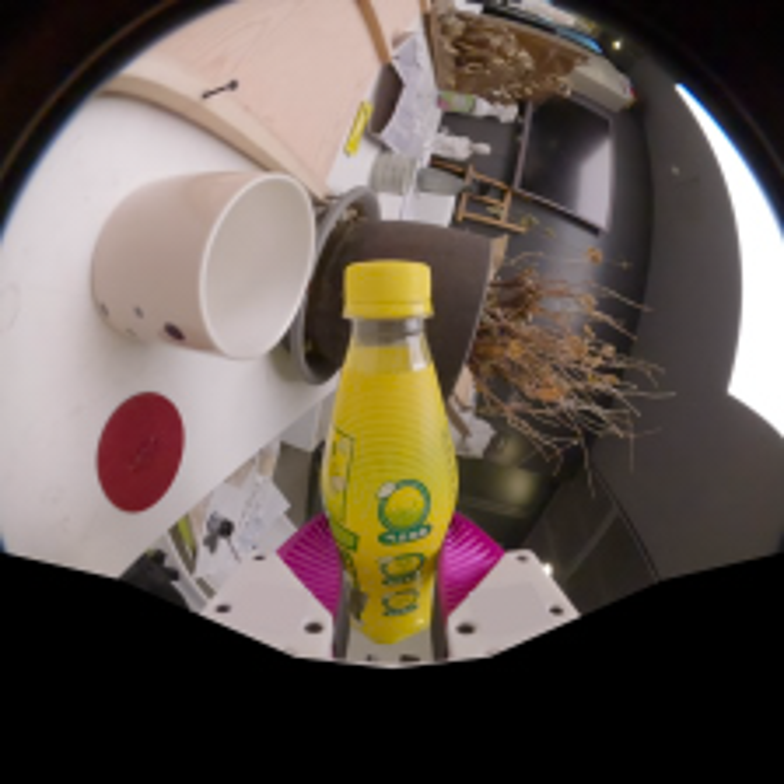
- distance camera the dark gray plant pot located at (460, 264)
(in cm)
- about 28.3 centimetres
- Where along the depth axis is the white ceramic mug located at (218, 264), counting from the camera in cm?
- about 15.1 centimetres
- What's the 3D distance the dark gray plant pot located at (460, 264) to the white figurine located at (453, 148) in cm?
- about 225.4 centimetres
